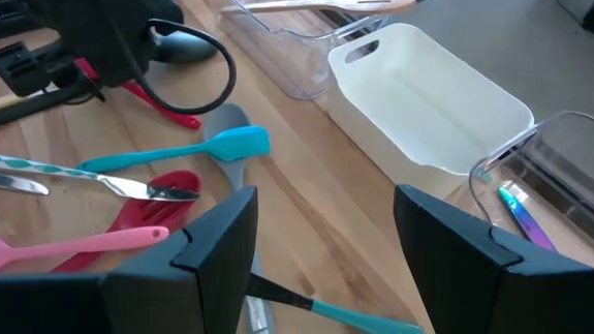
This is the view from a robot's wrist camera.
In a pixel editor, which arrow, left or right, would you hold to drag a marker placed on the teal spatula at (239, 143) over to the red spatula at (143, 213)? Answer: left
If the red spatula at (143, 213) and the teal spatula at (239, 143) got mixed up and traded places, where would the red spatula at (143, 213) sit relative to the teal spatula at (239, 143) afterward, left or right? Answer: right
